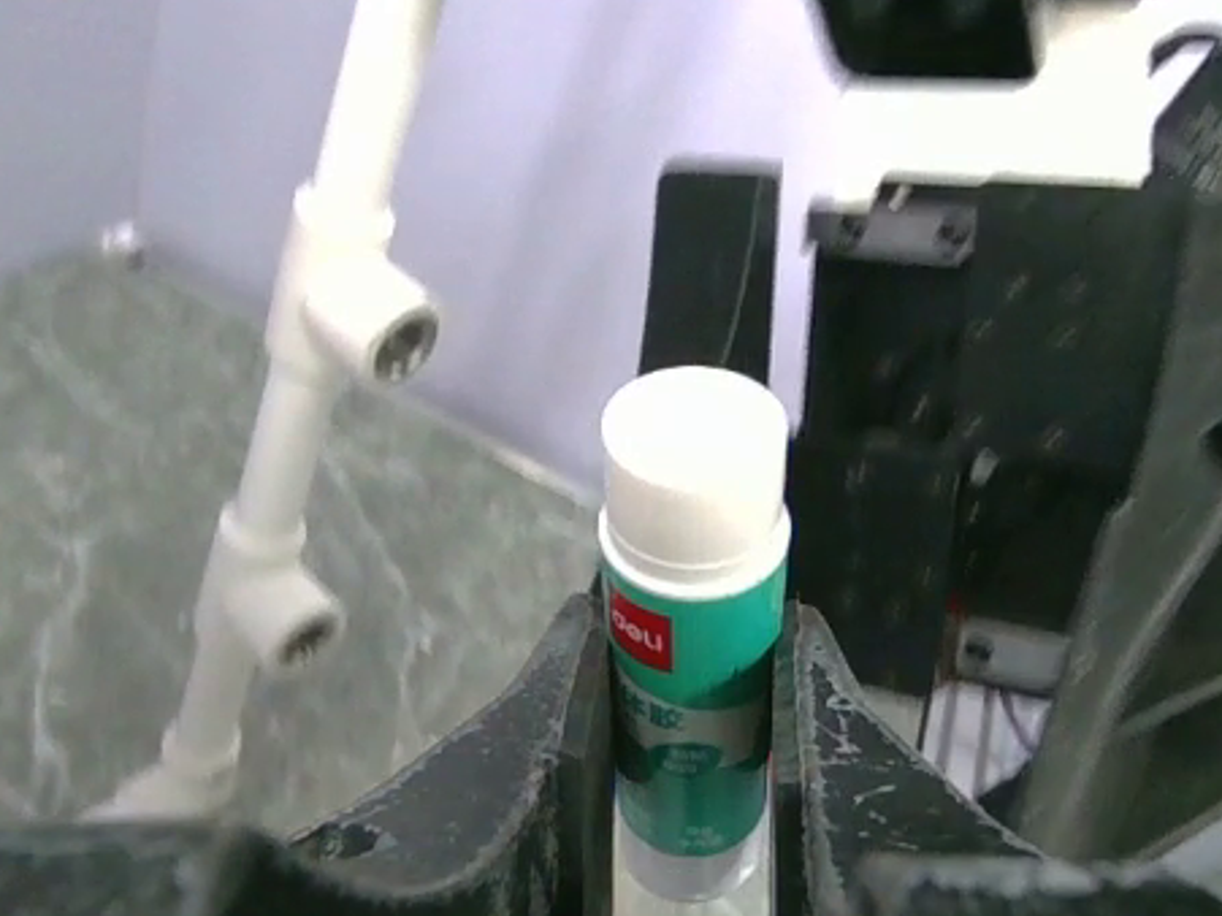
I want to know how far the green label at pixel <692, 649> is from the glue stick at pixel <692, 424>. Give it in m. 0.023 m
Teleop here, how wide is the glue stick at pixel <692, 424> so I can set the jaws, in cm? 1.7 cm
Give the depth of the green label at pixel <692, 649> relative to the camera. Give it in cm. 11.6 cm
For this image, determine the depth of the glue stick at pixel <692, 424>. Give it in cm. 10.9 cm
